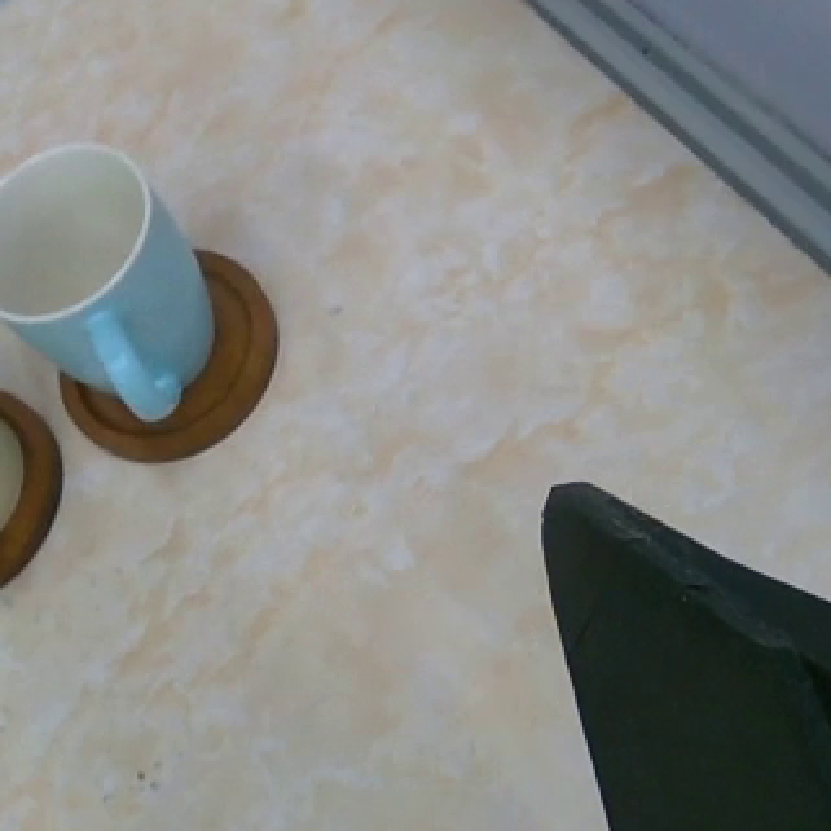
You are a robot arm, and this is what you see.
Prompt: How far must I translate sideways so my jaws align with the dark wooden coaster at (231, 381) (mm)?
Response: left 12

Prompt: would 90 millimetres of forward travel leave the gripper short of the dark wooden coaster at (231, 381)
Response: yes

